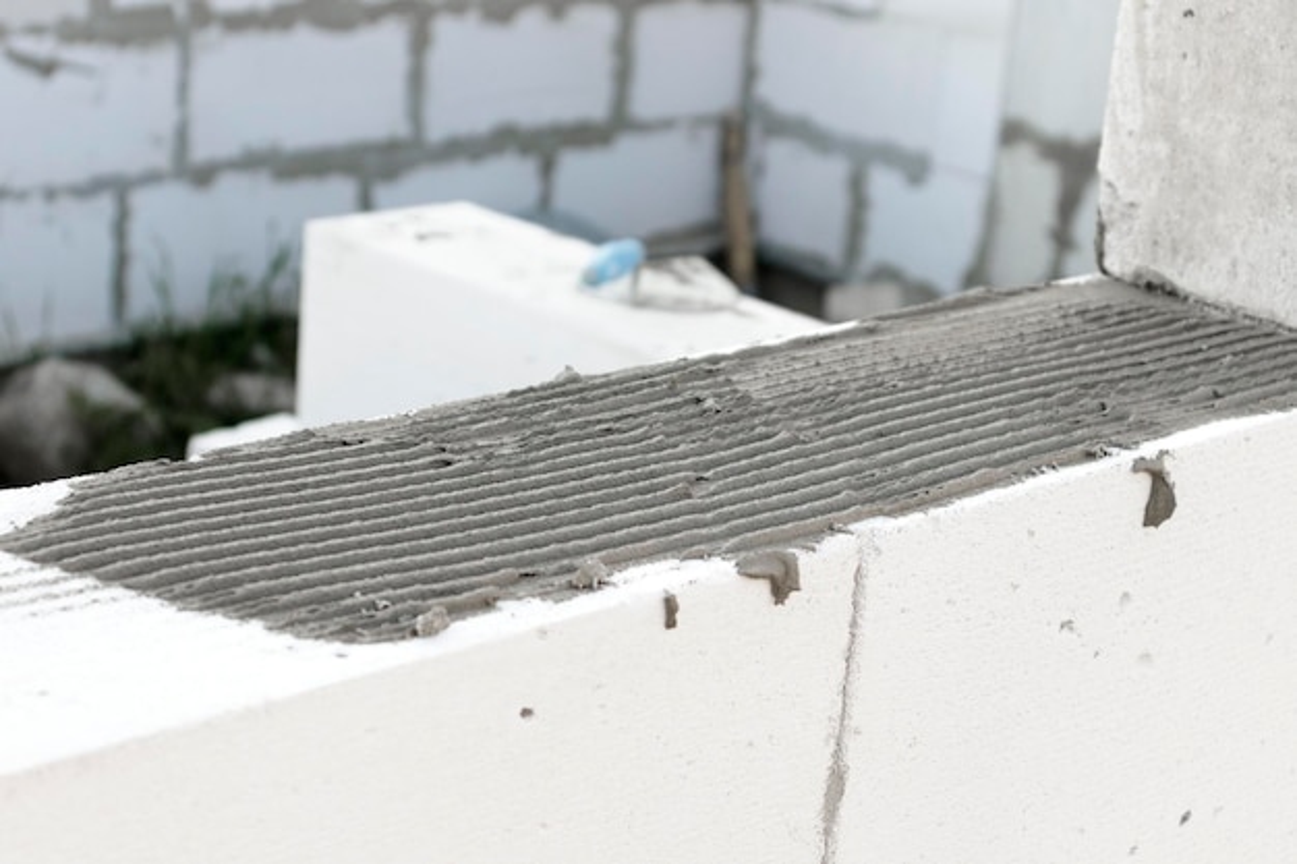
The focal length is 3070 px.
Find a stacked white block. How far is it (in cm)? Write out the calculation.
Location: (477, 311)
Opposite edges: (303, 311), (821, 324)
Size in the image = sqrt((821 - 303)^2 + (324 - 311)^2) = 518 px
Actual size: about 55.9 cm
Depth = focal length * actual size / size in the image = 3070 * 55.9 / 518 = 331.3 cm
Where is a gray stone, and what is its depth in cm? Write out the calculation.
Location: (251, 394)
Opposite edges: (208, 392), (295, 394)
Size in the image = sqrt((295 - 208)^2 + (394 - 392)^2) = 87 px
Actual size: about 12.1 cm
Depth = focal length * actual size / size in the image = 3070 * 12.1 / 87 = 427.0 cm
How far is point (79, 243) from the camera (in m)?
4.318
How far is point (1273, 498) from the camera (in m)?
2.403
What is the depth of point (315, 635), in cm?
215.3
